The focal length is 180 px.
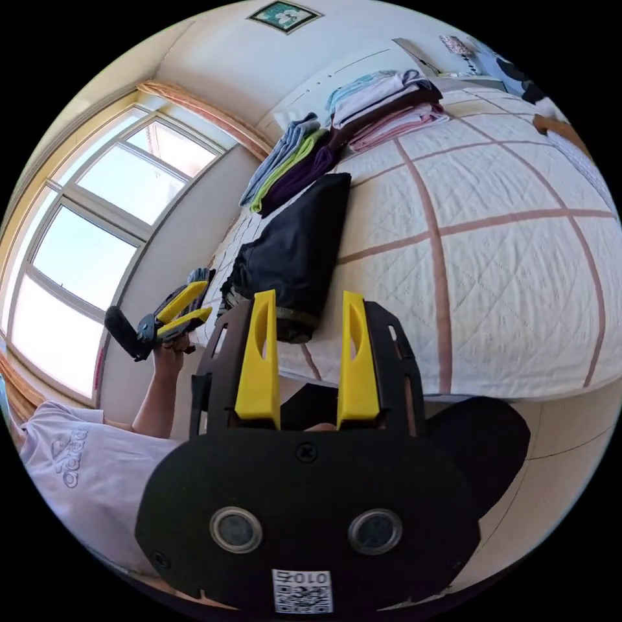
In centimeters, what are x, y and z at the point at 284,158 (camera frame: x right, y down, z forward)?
(-9.0, -54.1, 47.1)

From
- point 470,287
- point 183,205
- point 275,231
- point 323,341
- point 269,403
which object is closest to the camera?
point 269,403

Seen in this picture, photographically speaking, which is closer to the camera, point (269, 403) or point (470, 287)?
point (269, 403)

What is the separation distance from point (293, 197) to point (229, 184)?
4.723 feet

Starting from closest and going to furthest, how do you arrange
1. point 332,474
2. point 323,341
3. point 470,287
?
point 332,474, point 470,287, point 323,341

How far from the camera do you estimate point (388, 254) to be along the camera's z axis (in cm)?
21.8

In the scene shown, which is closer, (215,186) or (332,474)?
(332,474)

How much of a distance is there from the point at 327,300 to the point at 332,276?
0.130ft

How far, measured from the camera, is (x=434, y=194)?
0.189 metres

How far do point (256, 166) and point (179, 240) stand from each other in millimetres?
1249

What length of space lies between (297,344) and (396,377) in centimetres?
24.3

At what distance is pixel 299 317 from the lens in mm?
255

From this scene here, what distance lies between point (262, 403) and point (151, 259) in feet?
5.325

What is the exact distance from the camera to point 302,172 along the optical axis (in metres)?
0.506

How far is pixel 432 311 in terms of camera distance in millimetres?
165

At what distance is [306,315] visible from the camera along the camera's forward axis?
0.257m

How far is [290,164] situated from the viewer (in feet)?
1.609

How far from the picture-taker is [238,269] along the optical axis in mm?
429

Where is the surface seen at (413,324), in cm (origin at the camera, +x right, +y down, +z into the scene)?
(11.0, 0.7, 17.8)

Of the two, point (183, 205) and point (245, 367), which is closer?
point (245, 367)

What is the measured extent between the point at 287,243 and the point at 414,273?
0.216m

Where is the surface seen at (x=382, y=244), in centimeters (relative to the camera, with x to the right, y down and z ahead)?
(10.0, -10.2, 22.8)

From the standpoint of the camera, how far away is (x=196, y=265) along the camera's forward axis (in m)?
1.270
